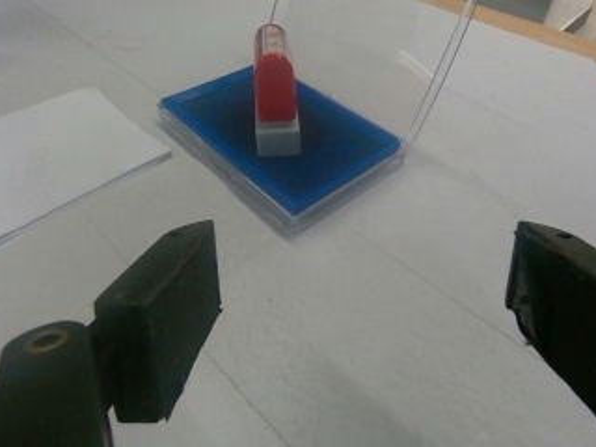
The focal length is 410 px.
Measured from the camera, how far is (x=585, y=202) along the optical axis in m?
0.219

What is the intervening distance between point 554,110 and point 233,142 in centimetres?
23.1

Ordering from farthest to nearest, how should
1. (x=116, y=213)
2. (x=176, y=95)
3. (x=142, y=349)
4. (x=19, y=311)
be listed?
1. (x=176, y=95)
2. (x=116, y=213)
3. (x=19, y=311)
4. (x=142, y=349)

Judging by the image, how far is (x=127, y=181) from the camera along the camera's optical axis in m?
0.233

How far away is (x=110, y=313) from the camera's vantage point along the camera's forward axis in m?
0.068

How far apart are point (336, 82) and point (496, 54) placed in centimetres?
15.4

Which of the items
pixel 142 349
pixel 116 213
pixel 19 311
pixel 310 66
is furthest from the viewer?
pixel 310 66

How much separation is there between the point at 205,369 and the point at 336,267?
72 mm

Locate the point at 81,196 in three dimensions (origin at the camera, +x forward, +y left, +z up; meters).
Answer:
(0.225, 0.116, 0.015)

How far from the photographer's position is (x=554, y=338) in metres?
0.080

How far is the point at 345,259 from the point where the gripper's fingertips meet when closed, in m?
0.084

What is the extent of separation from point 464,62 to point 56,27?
365mm

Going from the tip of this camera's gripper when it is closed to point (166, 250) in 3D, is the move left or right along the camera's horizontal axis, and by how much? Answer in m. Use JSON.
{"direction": "left", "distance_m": 0.044}

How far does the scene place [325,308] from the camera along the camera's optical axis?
0.178m

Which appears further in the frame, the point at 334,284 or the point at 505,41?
the point at 505,41

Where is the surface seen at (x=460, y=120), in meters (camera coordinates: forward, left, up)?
(0.272, -0.113, 0.072)

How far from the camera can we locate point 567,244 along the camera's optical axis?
80mm

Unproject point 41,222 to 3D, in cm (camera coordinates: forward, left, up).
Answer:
(21.3, 12.9, 0.0)

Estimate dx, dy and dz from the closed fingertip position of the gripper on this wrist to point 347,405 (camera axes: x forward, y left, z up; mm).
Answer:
(38, -2, -60)

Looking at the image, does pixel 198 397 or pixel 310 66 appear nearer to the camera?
pixel 198 397

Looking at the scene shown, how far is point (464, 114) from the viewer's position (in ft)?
0.908

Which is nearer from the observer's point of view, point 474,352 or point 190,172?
point 474,352

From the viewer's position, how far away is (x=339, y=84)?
0.303 metres

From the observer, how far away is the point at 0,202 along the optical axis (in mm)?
223

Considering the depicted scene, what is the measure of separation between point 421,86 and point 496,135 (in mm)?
71

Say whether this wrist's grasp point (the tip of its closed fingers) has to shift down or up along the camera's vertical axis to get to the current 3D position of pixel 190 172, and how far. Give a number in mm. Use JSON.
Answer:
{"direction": "up", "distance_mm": 38}

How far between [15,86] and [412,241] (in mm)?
306
